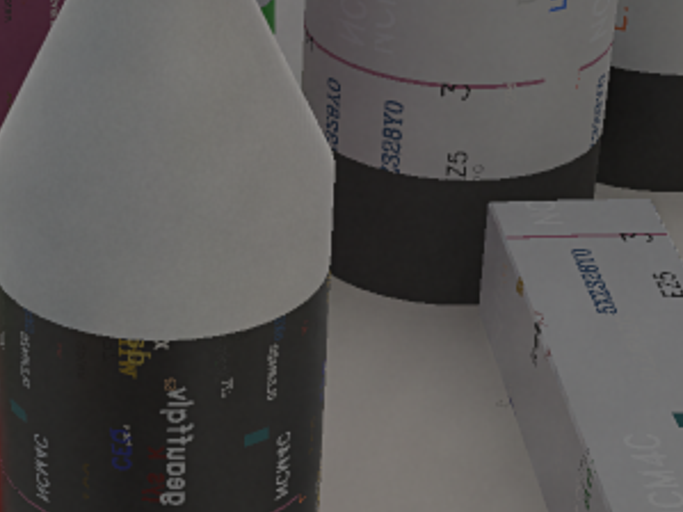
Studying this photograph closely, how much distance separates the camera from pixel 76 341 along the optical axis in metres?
0.382

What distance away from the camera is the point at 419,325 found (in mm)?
614

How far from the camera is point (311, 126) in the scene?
0.391m

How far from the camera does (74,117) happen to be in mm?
372

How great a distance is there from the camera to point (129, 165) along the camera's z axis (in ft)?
1.209

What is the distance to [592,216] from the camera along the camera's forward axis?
1.964ft

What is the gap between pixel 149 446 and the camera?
389 mm

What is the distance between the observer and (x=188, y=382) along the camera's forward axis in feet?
1.258

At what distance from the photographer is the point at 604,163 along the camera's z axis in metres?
0.692

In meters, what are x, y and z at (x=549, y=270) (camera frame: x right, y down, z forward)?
(0.054, 0.004, 0.571)
